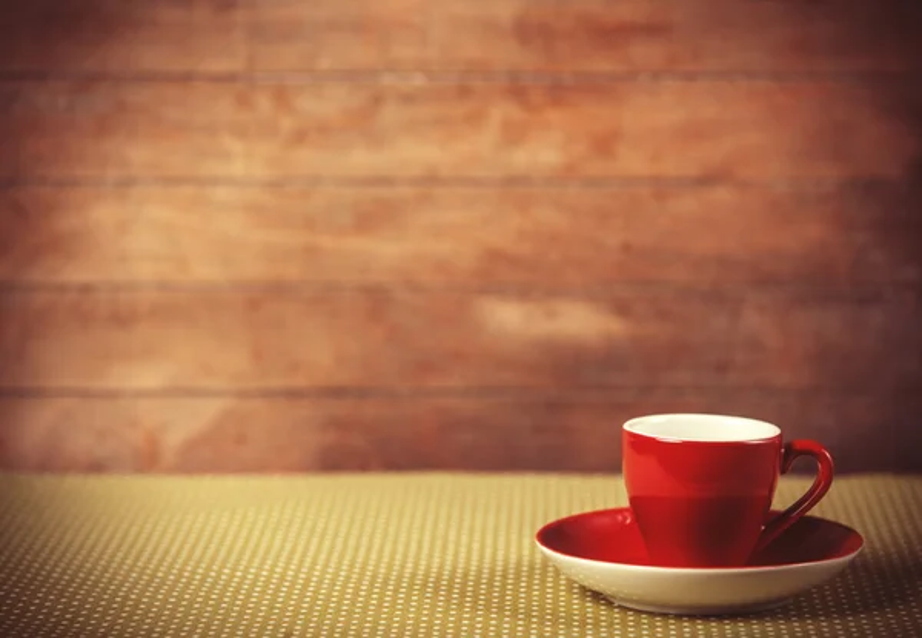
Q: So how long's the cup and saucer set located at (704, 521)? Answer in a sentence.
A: At full length, the cup and saucer set located at (704, 521) measures close to 13.5 centimetres.
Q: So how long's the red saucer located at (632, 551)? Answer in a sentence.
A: At full length, the red saucer located at (632, 551) measures close to 14.5 centimetres.
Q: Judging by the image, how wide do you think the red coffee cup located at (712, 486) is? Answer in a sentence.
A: Edge to edge, the red coffee cup located at (712, 486) spans 8.6 centimetres.
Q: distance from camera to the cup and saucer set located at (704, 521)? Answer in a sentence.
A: From the viewpoint of this photo, the cup and saucer set located at (704, 521) is 78.8 centimetres away.
